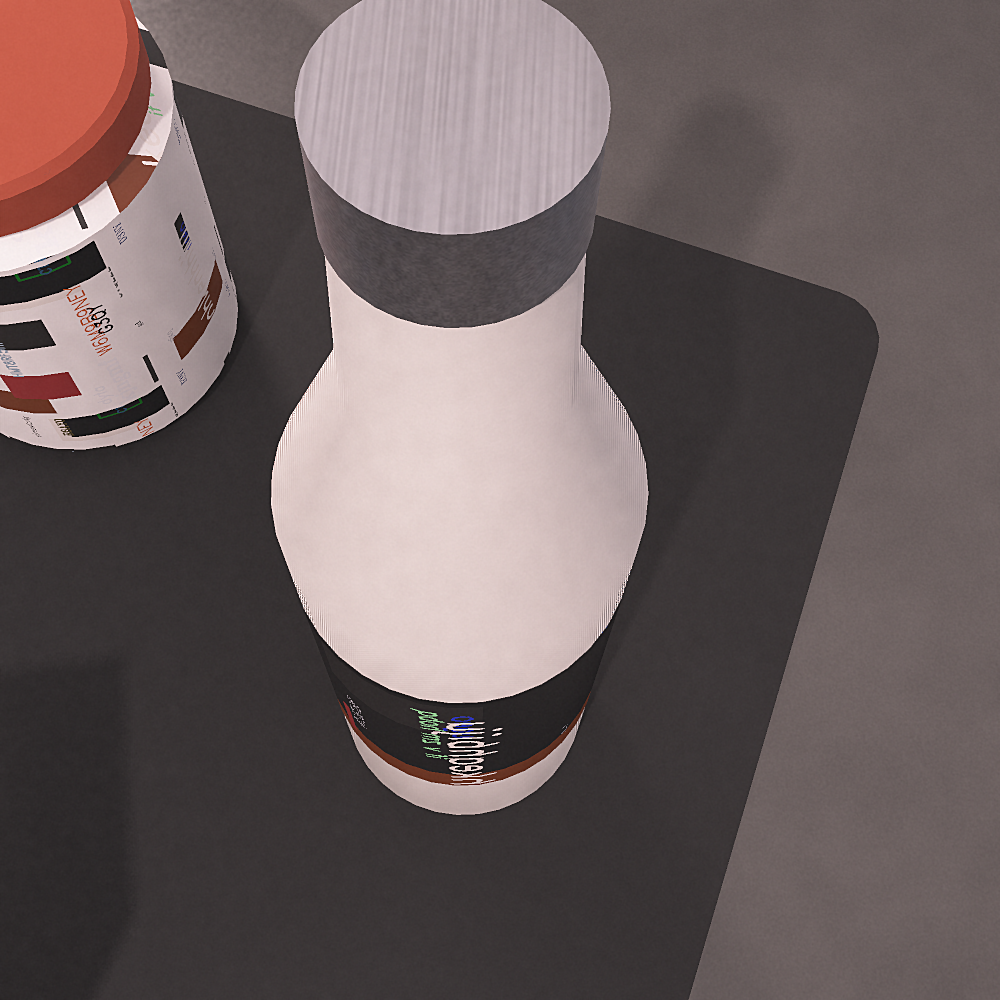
* **point-to-point distance the point at (x=10, y=247)–the bottle at pixel (x=457, y=396):** 0.162 m
* **distance from camera to the bottle at pixel (x=457, y=396):** 0.151 m
* **the point at (x=10, y=372) / the point at (x=203, y=57) distance:** 0.149 m
* **more remote of the point at (x=203, y=57) and the point at (x=10, y=372):** The point at (x=203, y=57)
* **the point at (x=489, y=637) depth estimate:** 0.197 m
* **distance camera to the point at (x=10, y=247):** 0.275 m
* **closer: the point at (x=621, y=581) or the point at (x=213, y=66):** The point at (x=621, y=581)
* **distance camera to the point at (x=359, y=803):** 0.330 m
